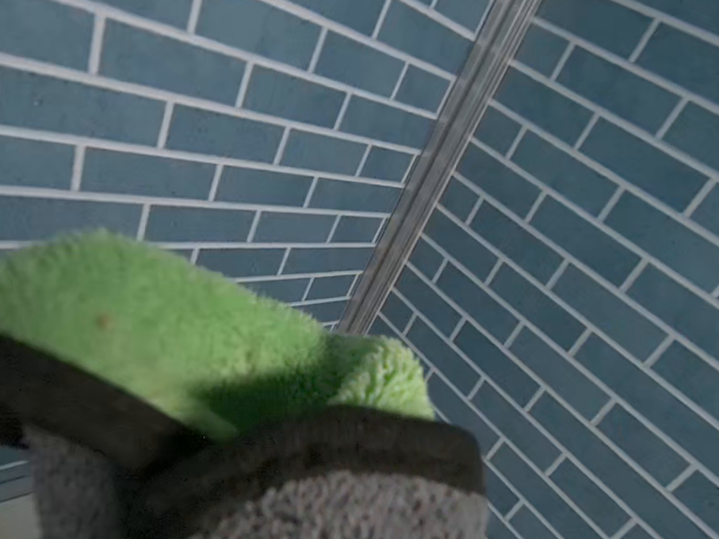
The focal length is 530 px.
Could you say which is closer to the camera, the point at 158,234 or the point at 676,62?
the point at 158,234

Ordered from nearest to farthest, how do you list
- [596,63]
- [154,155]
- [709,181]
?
[154,155] → [709,181] → [596,63]

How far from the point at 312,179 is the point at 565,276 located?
0.298 meters

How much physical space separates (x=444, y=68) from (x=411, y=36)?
8.1 cm

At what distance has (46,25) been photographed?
33.3 centimetres

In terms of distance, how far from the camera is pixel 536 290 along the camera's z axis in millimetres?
637

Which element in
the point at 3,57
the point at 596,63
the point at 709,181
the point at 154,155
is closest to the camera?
the point at 3,57

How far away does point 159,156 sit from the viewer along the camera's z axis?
1.423 ft

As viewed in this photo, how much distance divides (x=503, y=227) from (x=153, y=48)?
0.428m

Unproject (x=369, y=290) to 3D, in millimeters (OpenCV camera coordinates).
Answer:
(9, 34, 761)

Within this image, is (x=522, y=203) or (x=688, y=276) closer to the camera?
(x=688, y=276)

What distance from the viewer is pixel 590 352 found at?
0.599 m

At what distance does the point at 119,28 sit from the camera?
36.4 cm

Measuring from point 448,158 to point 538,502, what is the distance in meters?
0.407

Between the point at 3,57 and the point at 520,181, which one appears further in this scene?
the point at 520,181

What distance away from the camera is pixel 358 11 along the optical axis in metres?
0.496

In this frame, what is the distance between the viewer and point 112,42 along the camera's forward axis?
0.365 meters

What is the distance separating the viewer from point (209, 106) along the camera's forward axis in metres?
0.441

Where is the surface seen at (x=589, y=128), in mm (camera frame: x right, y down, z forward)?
(236, -130, 606)

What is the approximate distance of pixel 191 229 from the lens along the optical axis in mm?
496

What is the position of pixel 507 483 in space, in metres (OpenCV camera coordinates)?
(0.184, 0.256, 0.654)

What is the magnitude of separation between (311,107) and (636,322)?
38.6cm

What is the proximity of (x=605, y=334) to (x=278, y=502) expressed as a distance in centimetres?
59.7
